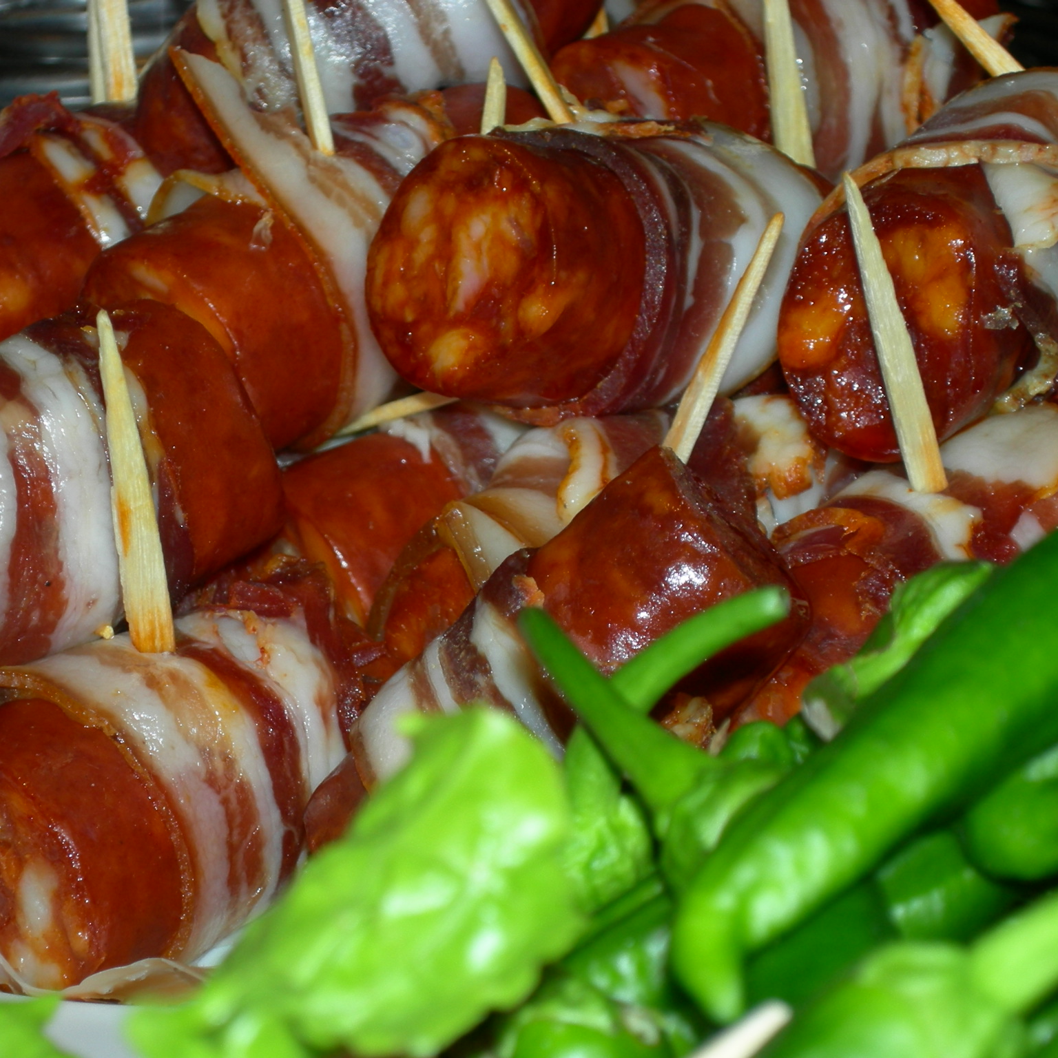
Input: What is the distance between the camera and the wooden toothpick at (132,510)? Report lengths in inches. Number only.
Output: 8.3
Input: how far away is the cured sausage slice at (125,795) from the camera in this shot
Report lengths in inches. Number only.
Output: 8.0
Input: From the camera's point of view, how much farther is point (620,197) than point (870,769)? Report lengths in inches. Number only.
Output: 3.3
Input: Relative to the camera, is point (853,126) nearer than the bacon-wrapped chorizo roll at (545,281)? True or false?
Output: False.
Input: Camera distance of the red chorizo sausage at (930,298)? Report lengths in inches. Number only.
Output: 8.9
